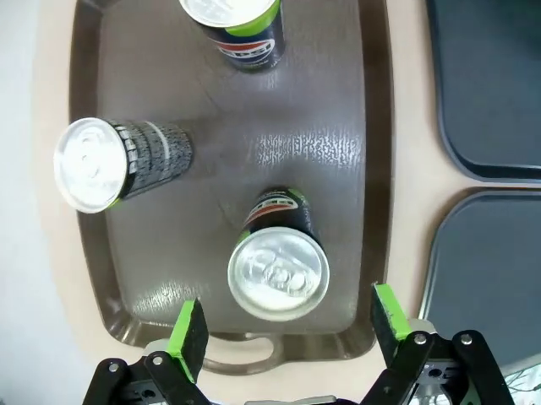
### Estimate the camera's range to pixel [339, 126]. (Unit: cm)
24.4 cm.

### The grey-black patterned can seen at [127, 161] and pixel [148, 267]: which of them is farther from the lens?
Pixel [148, 267].

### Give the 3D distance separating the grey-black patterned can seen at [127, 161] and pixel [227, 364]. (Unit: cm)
23.2 cm.

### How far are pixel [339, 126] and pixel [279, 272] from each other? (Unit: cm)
14.8 cm.

